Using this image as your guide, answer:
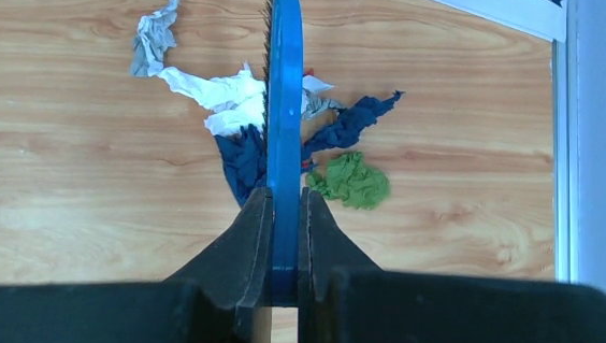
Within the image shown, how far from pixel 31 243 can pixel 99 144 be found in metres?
0.094

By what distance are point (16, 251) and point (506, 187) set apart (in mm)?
428

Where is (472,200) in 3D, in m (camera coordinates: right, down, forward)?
(0.155, 0.026, 0.433)

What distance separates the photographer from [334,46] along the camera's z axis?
1.326ft

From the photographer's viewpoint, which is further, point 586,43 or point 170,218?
point 586,43

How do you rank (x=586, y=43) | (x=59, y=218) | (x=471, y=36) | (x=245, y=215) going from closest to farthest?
(x=245, y=215) < (x=59, y=218) < (x=471, y=36) < (x=586, y=43)

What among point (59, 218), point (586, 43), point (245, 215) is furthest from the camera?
point (586, 43)

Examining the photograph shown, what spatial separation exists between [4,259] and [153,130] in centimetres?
15.3

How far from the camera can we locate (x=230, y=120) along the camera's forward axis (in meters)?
0.371

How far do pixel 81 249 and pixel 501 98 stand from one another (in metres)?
0.395

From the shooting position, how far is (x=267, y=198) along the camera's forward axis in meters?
0.127

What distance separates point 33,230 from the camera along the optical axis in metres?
0.359

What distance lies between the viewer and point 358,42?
1.341 feet

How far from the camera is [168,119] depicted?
14.86 inches

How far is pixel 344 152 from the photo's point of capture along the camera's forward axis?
40.7cm

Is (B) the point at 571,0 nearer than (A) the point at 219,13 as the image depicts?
No

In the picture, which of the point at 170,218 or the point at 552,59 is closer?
the point at 170,218

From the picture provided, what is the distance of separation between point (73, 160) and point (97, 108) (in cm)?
4.7

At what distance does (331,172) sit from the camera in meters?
0.376

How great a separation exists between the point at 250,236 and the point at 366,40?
0.344 m

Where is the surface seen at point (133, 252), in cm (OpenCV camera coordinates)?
(-13.9, 6.6, 37.4)

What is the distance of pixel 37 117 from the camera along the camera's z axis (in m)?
0.357

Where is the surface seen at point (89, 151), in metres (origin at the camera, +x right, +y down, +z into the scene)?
(-0.173, -0.017, 0.366)
